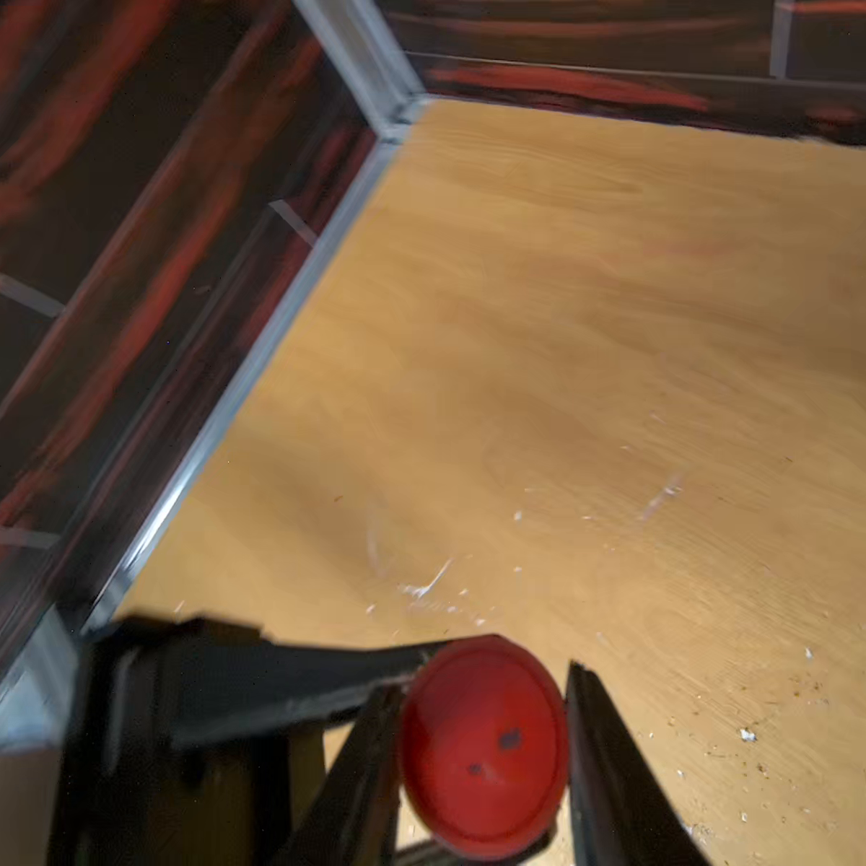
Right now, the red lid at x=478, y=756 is 1.1 centimetres from the gripper tips.
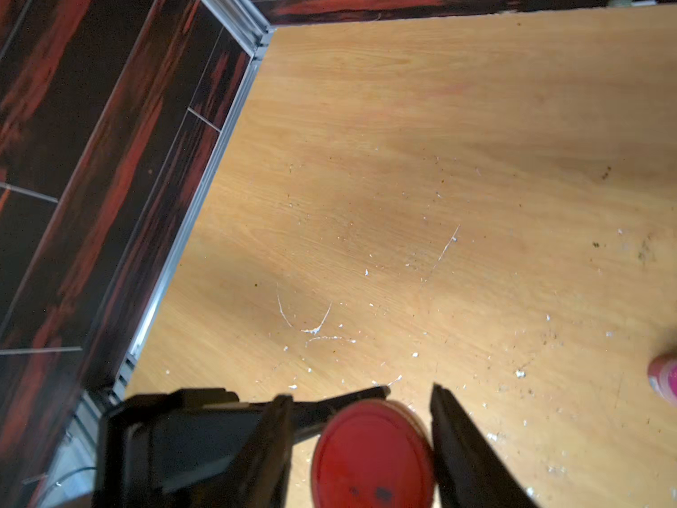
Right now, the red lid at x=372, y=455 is 2.0 centimetres from the gripper tips.
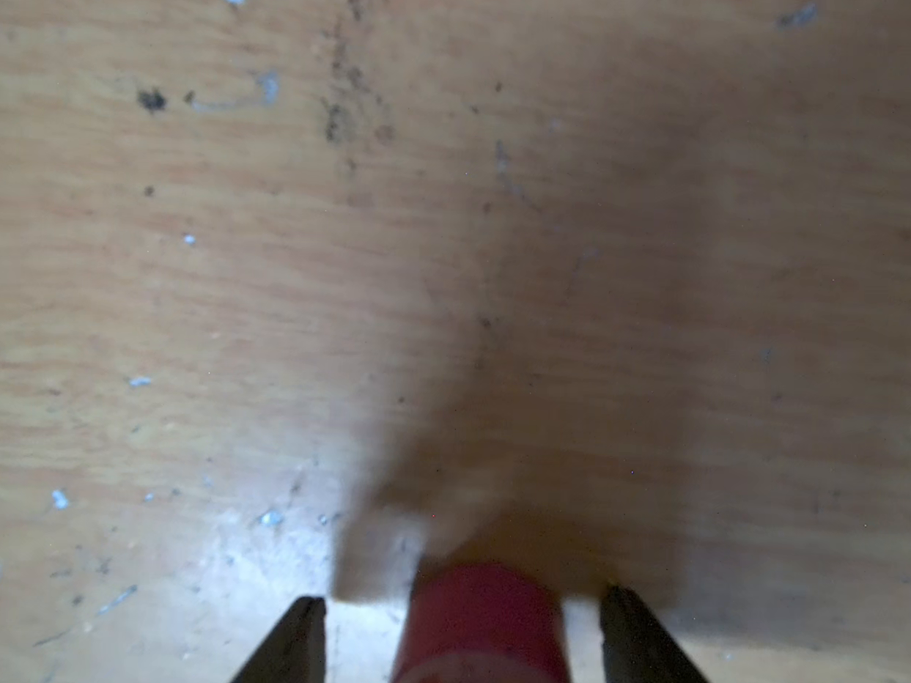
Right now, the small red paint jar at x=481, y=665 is 2.4 centimetres from the gripper tips.
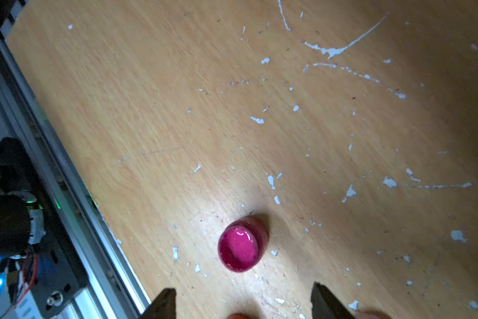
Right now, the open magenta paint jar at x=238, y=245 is 4.8 centimetres from the gripper tips.
